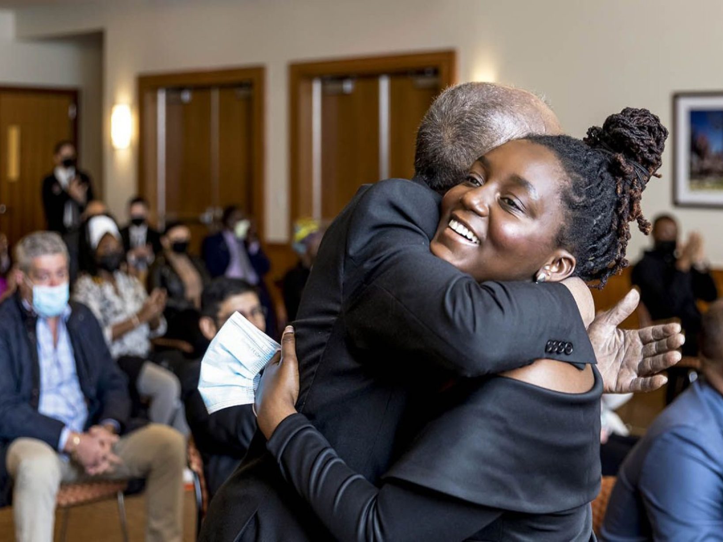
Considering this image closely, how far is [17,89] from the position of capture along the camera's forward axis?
49.7 feet

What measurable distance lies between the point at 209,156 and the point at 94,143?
3.66 metres

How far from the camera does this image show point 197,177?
13.1 meters

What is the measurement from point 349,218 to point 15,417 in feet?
10.4

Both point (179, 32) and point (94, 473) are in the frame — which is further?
point (179, 32)

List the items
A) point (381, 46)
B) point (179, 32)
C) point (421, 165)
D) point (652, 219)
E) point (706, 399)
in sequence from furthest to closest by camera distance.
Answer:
point (179, 32) > point (381, 46) > point (652, 219) > point (706, 399) > point (421, 165)

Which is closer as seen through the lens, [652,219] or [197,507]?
[197,507]

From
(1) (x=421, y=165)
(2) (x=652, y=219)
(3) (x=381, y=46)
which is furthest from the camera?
(3) (x=381, y=46)

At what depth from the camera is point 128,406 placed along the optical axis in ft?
15.6

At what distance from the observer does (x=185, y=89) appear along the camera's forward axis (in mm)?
13131

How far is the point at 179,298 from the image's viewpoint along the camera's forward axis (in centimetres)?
742

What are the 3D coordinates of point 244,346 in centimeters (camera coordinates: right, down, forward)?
(-17, 11, 168)

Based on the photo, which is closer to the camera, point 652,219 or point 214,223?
point 652,219

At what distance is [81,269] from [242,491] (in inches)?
239

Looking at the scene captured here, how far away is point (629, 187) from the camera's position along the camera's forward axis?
150 centimetres

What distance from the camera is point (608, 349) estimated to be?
5.92 ft

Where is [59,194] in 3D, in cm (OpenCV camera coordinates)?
(-344, -87, 1316)

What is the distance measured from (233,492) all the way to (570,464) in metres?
0.48

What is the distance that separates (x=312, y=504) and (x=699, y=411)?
192 cm

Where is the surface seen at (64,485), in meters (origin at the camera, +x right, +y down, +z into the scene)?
(-1.16, 0.84, 4.51)

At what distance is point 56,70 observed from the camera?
51.2 ft

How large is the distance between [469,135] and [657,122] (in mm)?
267

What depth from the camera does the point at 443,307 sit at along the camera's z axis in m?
1.37
